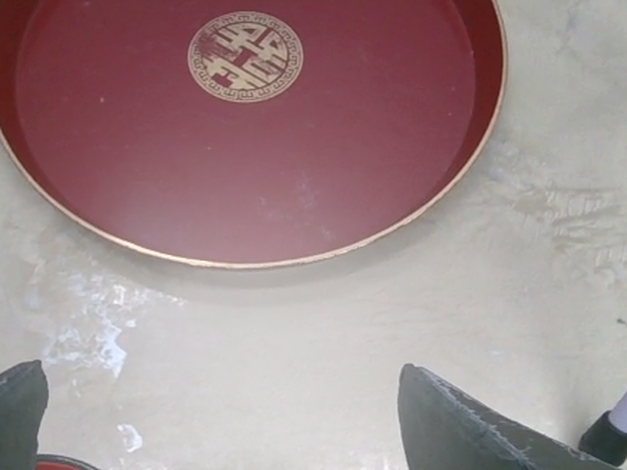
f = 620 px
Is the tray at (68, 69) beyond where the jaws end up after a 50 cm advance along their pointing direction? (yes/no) no
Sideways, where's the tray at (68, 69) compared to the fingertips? 10.5 cm left
